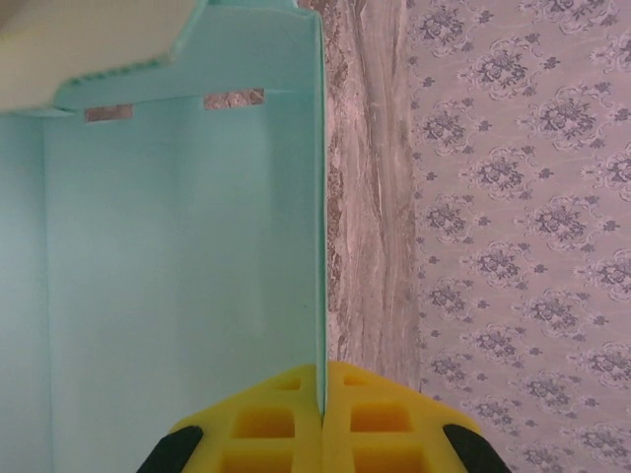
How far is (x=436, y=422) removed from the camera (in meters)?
0.064

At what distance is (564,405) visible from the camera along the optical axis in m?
0.502

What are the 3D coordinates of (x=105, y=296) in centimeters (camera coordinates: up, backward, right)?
(-2.2, -14.0, -7.8)

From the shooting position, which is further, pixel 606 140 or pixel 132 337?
pixel 606 140

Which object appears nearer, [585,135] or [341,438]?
[341,438]

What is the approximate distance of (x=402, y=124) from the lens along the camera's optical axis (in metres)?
0.444

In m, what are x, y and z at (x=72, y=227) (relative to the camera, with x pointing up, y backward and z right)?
(0.004, -0.139, -0.089)

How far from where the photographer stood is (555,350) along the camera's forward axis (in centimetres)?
48.6

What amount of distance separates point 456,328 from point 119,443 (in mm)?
490

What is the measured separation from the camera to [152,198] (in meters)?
0.137

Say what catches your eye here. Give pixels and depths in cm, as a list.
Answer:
- upright turquoise panel (178, 256): 13.7 cm

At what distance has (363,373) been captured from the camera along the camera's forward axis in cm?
8.5

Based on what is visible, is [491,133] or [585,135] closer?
[585,135]

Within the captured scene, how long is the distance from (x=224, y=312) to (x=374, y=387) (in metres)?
0.073

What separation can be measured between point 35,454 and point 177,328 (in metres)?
0.067

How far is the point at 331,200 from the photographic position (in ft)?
1.039

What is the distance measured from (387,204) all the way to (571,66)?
0.234 meters

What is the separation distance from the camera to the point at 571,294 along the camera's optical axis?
45.8cm
